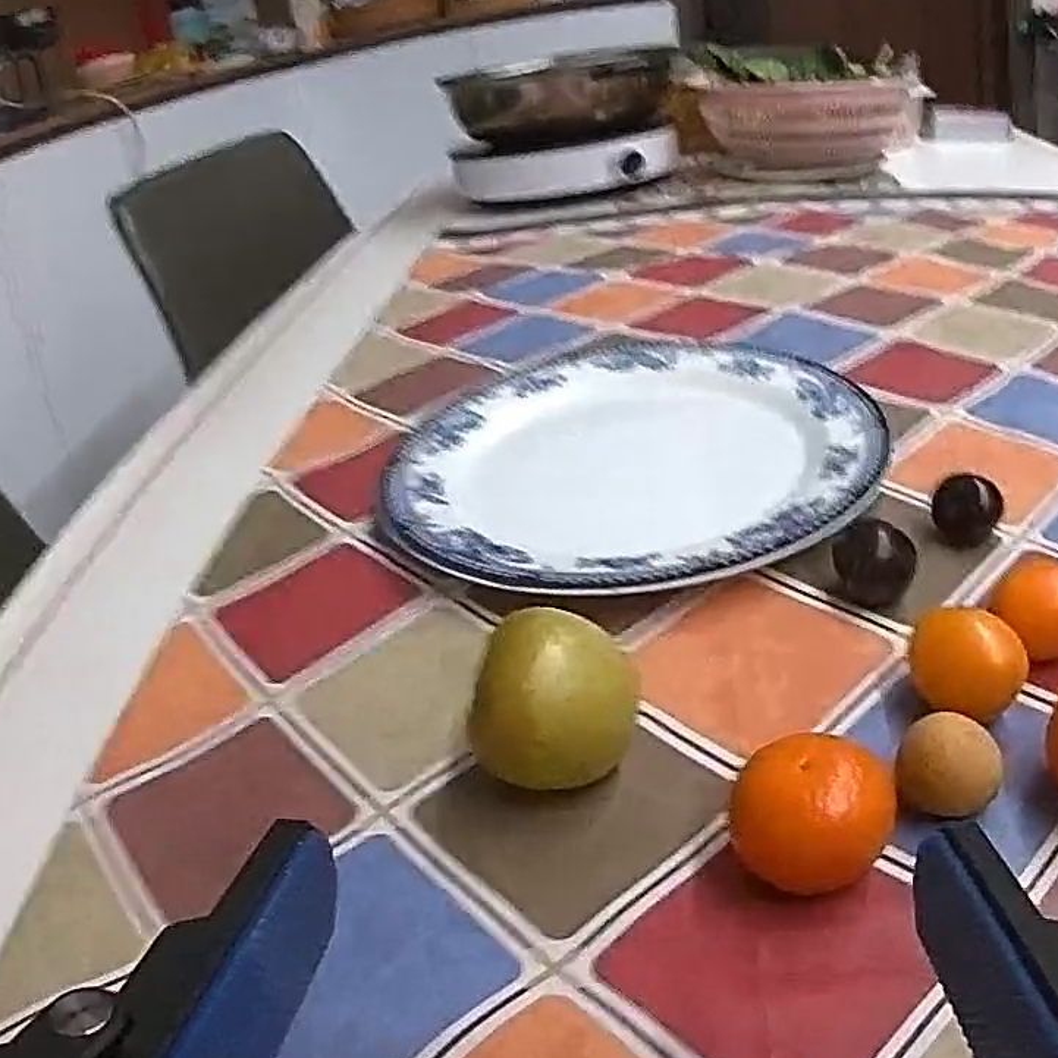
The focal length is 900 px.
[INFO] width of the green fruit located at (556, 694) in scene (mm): 43
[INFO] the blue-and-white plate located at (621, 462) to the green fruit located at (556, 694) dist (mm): 186
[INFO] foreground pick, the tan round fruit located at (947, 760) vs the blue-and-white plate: tan round fruit
